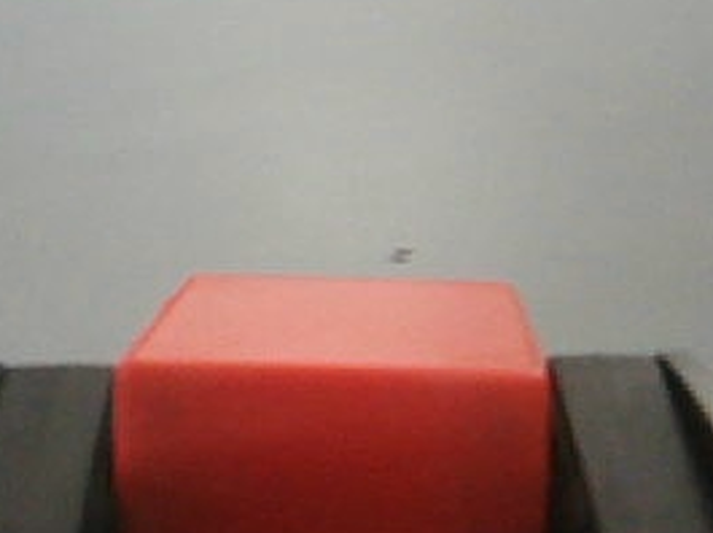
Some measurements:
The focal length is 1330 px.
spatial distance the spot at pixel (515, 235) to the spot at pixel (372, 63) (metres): 0.36
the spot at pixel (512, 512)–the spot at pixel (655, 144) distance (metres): 1.47
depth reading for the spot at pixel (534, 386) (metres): 0.11
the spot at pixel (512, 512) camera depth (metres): 0.11
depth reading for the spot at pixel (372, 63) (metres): 1.72
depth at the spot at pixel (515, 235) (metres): 1.49
